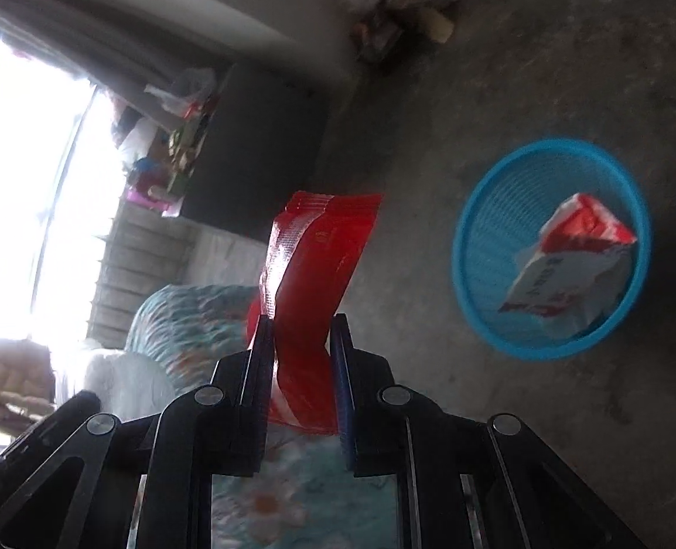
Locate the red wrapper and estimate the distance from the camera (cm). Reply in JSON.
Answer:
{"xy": [315, 276], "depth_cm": 12.6}

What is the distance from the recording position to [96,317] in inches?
81.65

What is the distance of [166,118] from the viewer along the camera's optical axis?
1.19m

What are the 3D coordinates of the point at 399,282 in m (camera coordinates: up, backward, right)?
(-0.018, -0.800, 0.136)

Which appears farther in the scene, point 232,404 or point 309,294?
point 309,294

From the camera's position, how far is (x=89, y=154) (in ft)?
5.95

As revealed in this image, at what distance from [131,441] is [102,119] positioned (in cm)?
247.6

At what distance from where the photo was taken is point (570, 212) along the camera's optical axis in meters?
0.33

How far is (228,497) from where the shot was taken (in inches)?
9.61

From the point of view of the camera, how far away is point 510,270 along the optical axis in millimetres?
465

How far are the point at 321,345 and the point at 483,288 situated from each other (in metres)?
0.36

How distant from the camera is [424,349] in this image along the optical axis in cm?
70.1

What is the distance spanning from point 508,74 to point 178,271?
7.535 feet

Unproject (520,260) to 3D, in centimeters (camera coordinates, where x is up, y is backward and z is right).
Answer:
(1.5, -47.2, 26.2)

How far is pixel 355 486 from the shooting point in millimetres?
292

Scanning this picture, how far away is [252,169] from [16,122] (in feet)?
6.35

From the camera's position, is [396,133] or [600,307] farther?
[396,133]
